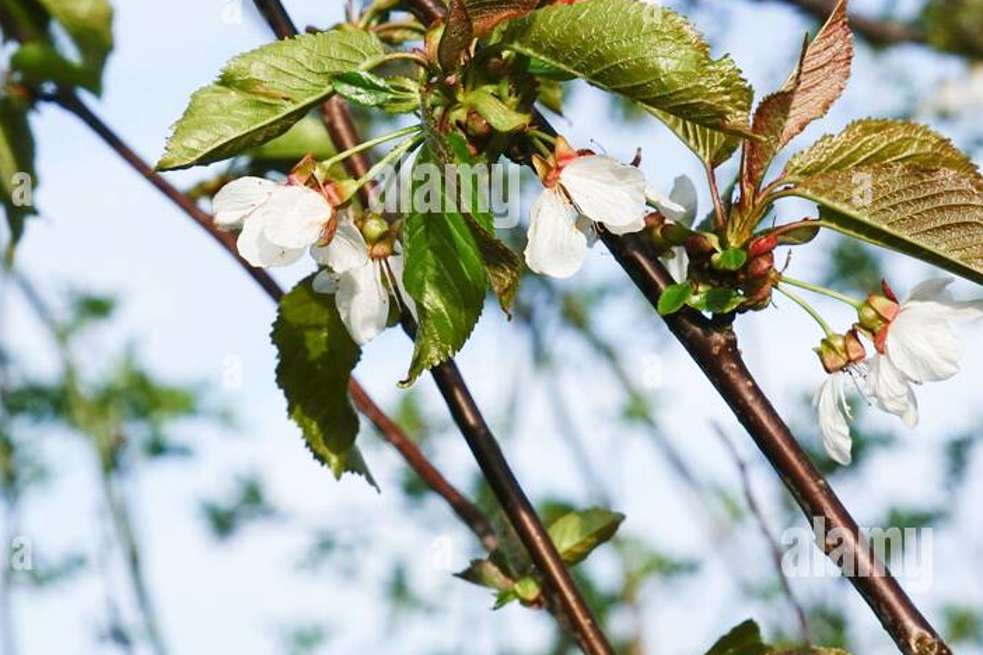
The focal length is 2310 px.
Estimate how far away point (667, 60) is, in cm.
49.2
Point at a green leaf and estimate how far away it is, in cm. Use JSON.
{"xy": [919, 205], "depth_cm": 51.8}
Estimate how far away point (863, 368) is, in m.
0.549
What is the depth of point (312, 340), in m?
0.568
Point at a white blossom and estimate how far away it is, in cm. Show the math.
Pixel: (583, 210)
Edge pixels: (527, 265), (632, 167)
Size in pixels = sqrt((632 - 527)^2 + (265 - 167)^2) = 144 px
Real size: about 3.2 cm
Depth = focal length * real size / size in pixels = 2310 * 3.2 / 144 = 51.3 cm
